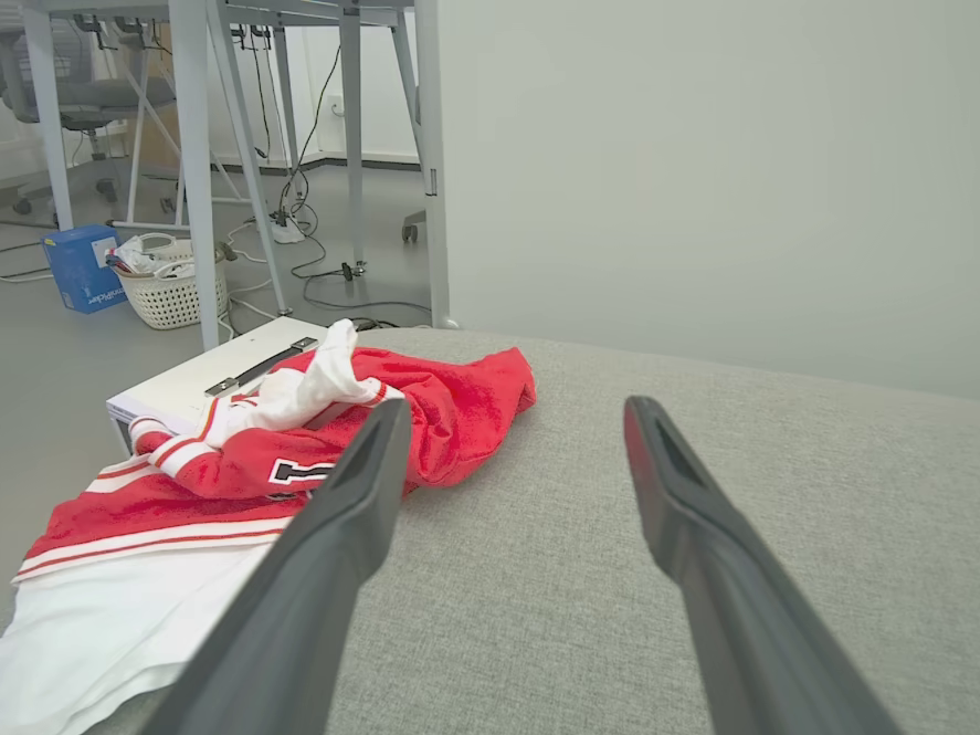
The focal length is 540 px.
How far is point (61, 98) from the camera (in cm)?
182.0
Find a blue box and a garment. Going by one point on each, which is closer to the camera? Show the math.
Blue box: at (75, 250), depth ≈ 129.4 cm
Garment: at (148, 550), depth ≈ 27.4 cm
Compare the depths: 27.4 < 129.4
Closer: garment
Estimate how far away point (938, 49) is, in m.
0.465
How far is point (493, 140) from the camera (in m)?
0.645
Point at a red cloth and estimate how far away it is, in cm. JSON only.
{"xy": [232, 495], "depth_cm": 28.4}
